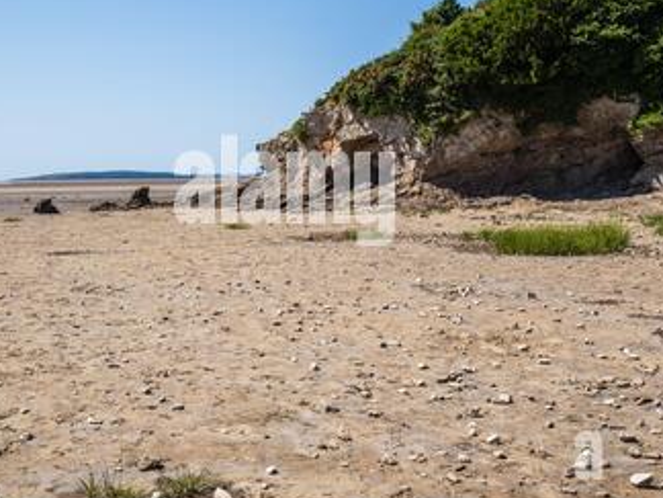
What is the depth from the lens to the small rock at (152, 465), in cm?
614.5
